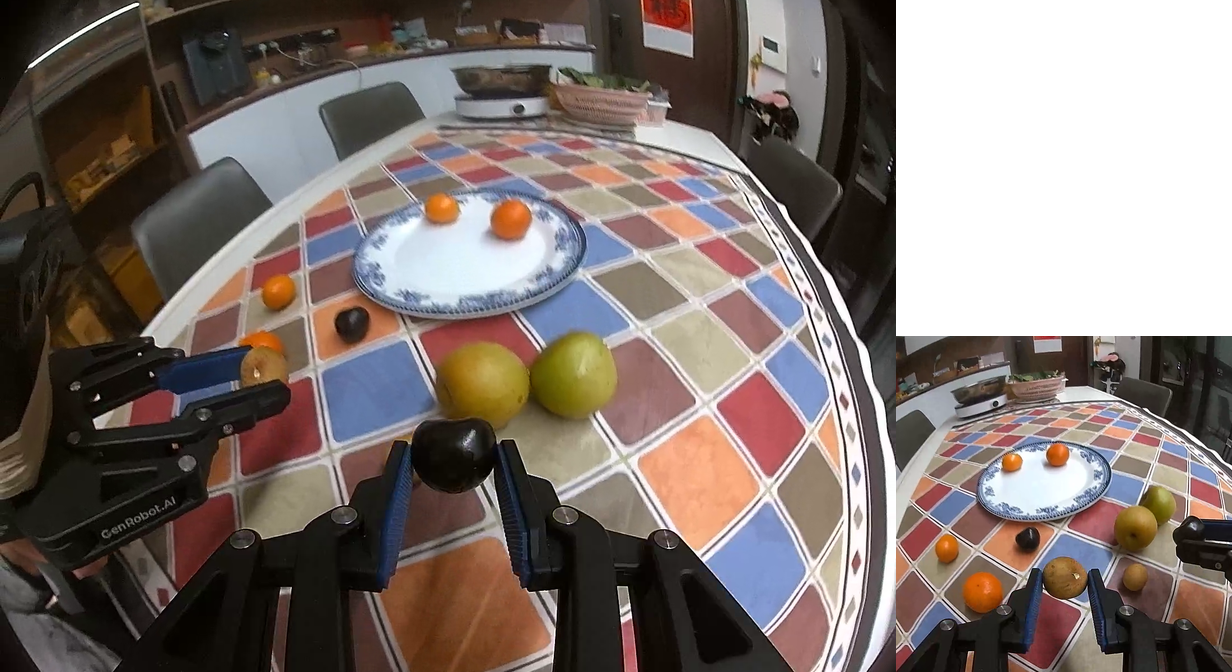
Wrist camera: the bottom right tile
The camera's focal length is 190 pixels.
Find the true width of the round brown fruit at [1064, 577].
Answer:
I'd put it at 0.026 metres.
Find the distance between the yellow pear at [1135, 528] and the round brown fruit at [1064, 577].
Answer:
Looks like 0.107 metres.
Distance from camera: which is greater, the round brown fruit at [1064, 577] or the blue-rimmed plate at [1092, 497]?
Answer:
the blue-rimmed plate
